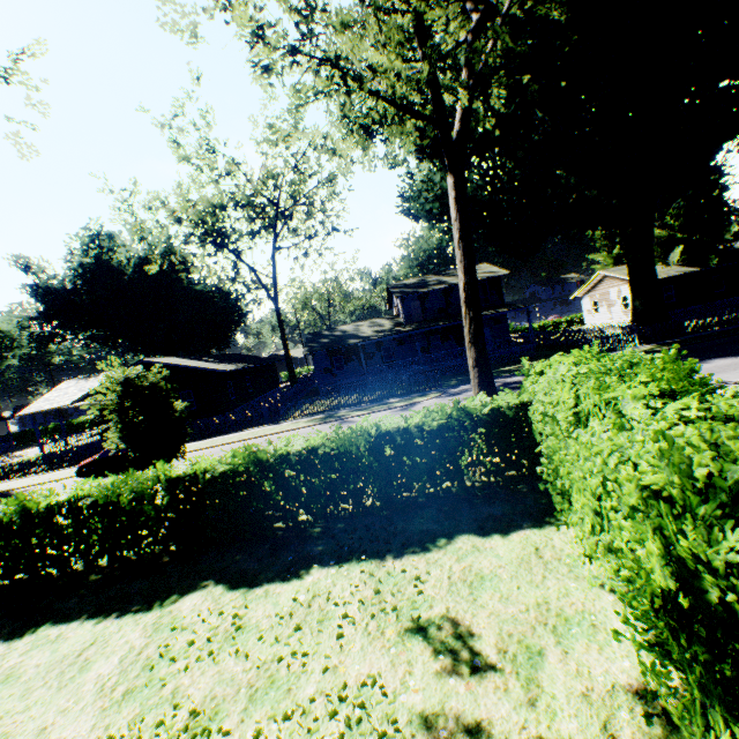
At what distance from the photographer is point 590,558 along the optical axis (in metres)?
5.61

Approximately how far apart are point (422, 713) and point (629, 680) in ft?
7.47

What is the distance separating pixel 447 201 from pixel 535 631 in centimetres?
2540

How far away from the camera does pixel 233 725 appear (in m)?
4.44

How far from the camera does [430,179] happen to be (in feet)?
89.6

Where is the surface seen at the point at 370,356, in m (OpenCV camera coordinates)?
(0.06, -1.35, 37.47)

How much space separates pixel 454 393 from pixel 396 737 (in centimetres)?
1996

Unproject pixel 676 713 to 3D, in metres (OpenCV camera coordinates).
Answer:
(2.59, 2.90, 3.12)

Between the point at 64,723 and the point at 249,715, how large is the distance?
2754 millimetres

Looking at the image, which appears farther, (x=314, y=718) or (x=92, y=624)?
(x=92, y=624)

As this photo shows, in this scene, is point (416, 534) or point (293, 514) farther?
point (293, 514)

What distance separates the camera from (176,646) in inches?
237

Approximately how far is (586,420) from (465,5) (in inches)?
594

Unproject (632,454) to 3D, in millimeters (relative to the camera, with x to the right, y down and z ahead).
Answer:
(2372, 766, 3336)

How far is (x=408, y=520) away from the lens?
8492mm

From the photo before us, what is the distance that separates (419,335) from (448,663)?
33739 mm

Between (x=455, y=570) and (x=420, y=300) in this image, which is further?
(x=420, y=300)

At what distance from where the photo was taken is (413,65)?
21000 mm

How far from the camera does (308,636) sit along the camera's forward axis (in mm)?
5598

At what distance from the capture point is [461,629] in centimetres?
512

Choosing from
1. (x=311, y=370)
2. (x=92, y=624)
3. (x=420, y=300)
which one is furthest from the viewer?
(x=311, y=370)

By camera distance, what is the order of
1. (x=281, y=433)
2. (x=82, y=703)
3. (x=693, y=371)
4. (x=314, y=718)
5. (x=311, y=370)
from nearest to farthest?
(x=314, y=718) < (x=693, y=371) < (x=82, y=703) < (x=281, y=433) < (x=311, y=370)

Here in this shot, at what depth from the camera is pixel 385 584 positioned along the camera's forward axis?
641cm
